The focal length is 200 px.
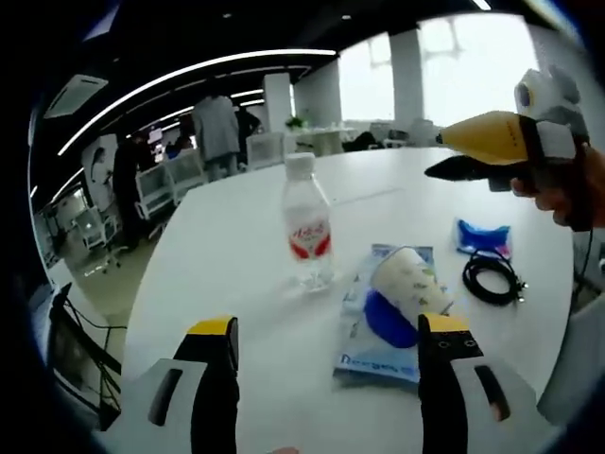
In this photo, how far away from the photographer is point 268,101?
4365 mm

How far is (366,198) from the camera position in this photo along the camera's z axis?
522 millimetres

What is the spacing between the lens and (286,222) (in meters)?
0.215

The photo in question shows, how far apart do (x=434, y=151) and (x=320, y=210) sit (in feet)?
4.448

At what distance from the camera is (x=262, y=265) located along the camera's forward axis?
12.78 inches

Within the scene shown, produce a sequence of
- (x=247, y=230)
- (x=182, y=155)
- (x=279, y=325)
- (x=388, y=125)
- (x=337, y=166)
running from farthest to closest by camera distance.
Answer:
(x=388, y=125) → (x=182, y=155) → (x=337, y=166) → (x=247, y=230) → (x=279, y=325)

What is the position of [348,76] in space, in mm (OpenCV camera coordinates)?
(560, -3336, 3289)

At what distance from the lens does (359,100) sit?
3.346 meters

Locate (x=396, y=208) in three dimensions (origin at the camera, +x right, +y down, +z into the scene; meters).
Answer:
(0.181, -0.059, 0.463)

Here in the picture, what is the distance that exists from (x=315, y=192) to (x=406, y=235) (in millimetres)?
236

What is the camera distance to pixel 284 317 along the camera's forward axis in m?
0.235

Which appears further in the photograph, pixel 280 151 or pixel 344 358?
pixel 280 151

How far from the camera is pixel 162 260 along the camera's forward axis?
351mm

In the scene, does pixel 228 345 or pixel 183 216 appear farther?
pixel 183 216

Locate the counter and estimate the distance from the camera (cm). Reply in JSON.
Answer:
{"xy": [236, 236], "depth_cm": 41.1}

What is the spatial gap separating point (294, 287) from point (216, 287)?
130 mm

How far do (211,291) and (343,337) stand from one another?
21.6 centimetres

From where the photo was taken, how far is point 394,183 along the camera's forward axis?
2.003 ft
